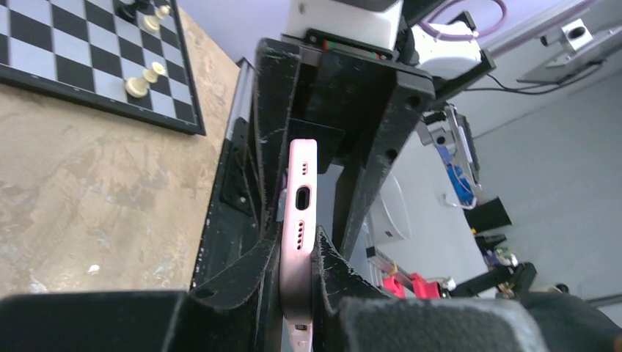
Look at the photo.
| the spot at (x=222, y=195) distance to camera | 0.48 m |
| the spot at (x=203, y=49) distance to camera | 0.62 m |
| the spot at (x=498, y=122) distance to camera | 2.85 m |
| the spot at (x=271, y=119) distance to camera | 0.16 m |
